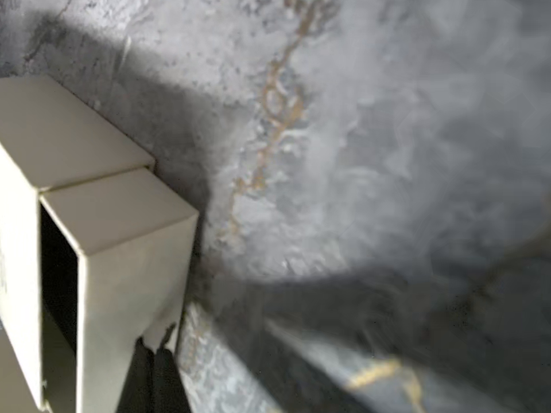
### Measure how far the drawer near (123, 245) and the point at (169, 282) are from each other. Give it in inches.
Just about 0.9 inches.

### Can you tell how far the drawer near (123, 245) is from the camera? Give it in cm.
The drawer near (123, 245) sits about 7.8 centimetres away.

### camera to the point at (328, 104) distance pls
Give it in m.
Roughly 0.071 metres.

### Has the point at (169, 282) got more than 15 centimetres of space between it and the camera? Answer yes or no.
No

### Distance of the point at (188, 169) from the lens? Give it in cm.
9.6 centimetres, roughly.

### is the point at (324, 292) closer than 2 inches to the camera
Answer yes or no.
No

